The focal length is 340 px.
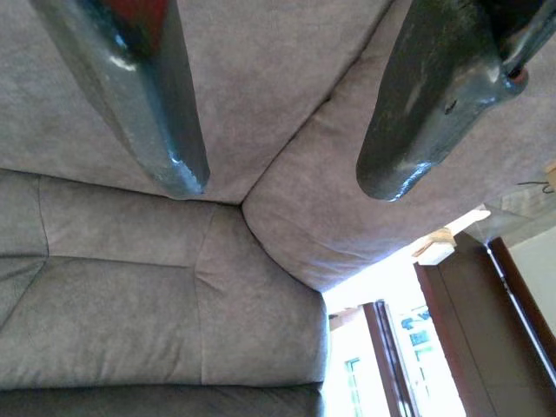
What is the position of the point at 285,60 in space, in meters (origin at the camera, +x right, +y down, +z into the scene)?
(0.005, -0.173, 0.395)

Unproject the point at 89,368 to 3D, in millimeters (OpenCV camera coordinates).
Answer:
(-293, 245, 513)

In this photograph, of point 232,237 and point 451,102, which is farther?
point 232,237

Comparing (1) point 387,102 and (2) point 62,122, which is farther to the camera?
(2) point 62,122

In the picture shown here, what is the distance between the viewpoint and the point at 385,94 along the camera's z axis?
8.5 cm

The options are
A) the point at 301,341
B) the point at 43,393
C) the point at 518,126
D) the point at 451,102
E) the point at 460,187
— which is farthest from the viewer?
the point at 301,341

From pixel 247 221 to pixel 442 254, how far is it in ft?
2.16

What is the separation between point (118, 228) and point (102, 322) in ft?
0.49

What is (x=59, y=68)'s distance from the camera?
371mm

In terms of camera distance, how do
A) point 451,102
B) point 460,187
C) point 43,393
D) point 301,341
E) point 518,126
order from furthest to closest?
point 301,341
point 43,393
point 460,187
point 518,126
point 451,102

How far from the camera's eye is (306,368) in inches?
25.82

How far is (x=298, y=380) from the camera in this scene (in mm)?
648

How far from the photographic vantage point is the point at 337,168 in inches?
18.37

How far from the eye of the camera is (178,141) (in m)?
0.07

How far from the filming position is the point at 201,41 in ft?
1.18

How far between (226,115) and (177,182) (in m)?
0.39

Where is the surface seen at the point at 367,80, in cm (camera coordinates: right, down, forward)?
(10.1, -14.8, 39.0)

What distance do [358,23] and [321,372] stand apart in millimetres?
625

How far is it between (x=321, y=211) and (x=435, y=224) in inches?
6.88

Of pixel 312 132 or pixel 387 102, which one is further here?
pixel 312 132

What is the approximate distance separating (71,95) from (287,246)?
0.40m

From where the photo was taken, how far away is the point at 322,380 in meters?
0.70

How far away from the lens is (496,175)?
0.41m
